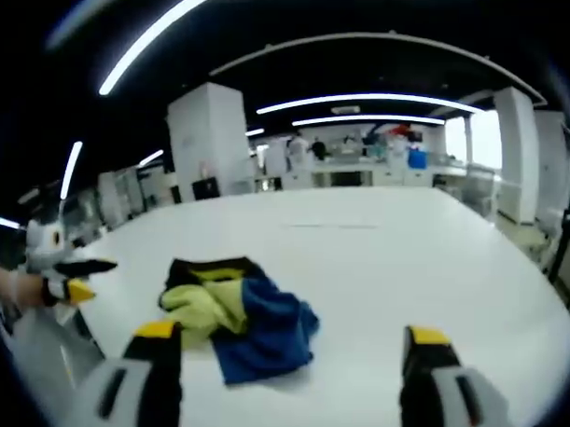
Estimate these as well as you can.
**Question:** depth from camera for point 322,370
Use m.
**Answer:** Somewhere near 0.155 metres.

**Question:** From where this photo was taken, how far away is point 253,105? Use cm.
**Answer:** About 452.1 centimetres.

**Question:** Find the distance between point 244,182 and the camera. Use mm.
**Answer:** That's 3235 millimetres.

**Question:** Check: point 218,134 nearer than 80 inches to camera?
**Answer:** No

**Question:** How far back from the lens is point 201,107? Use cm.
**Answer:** The camera is 257.4 centimetres from point 201,107.

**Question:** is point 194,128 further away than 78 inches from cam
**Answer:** Yes

